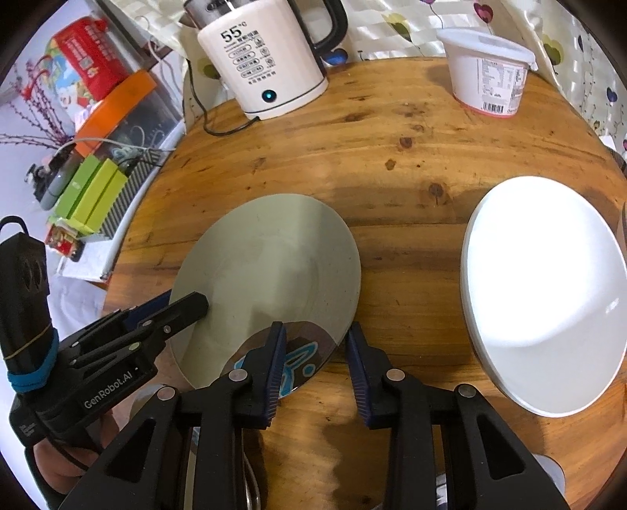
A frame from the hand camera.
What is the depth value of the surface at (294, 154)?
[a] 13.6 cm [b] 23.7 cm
[b]
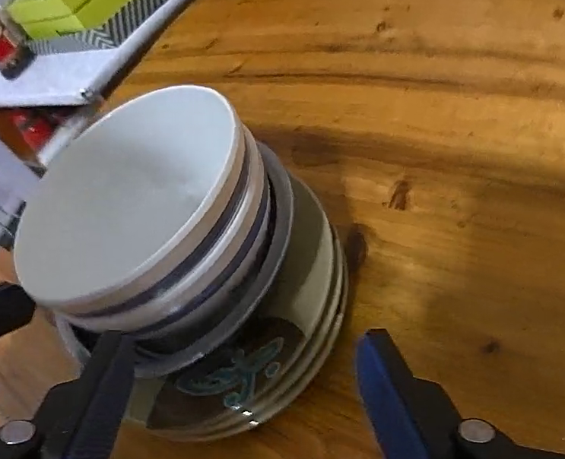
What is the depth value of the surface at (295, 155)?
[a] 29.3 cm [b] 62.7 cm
[a]
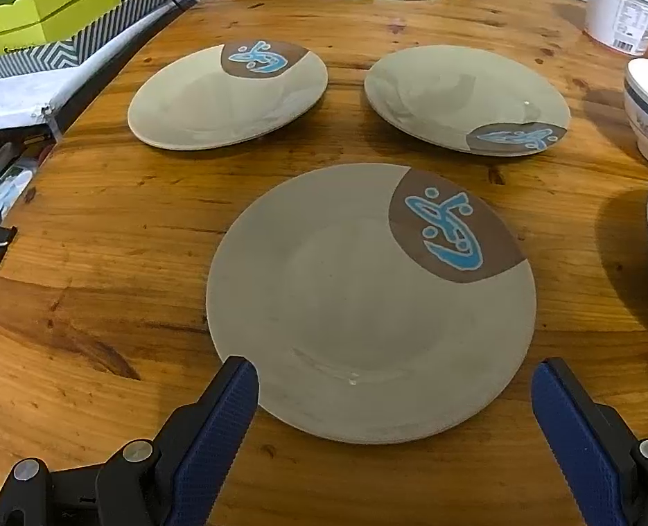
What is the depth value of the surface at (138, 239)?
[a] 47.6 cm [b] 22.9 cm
[b]
